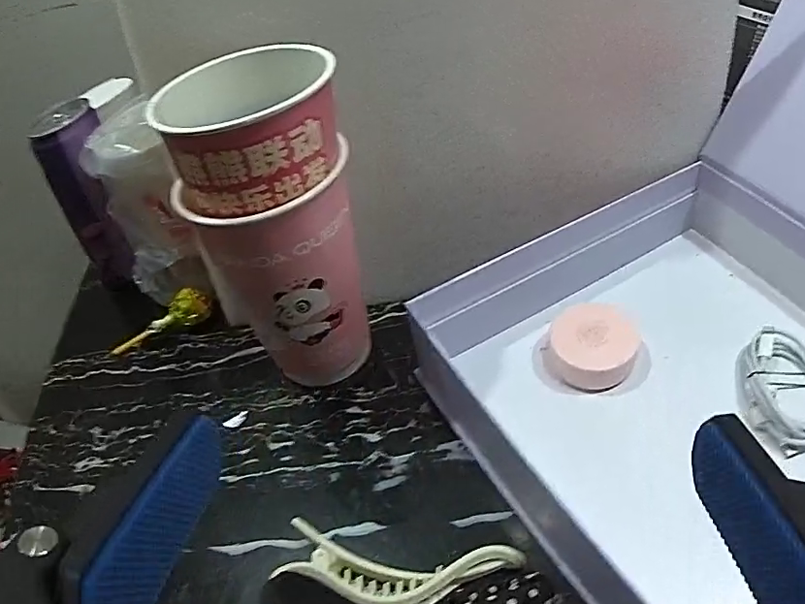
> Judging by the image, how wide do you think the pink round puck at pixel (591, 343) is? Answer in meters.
0.049 meters
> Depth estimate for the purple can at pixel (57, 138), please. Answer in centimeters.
33.3 centimeters
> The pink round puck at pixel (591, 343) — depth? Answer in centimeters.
30.6 centimeters
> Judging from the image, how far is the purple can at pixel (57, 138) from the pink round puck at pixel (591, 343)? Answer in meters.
0.362 meters
